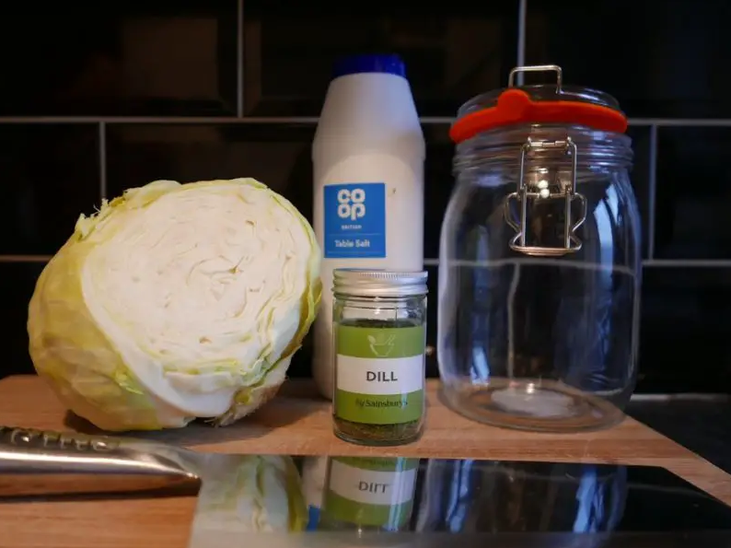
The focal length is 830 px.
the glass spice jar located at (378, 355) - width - 5 cm.
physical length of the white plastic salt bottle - 21 cm.
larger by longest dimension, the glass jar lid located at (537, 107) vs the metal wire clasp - The glass jar lid.
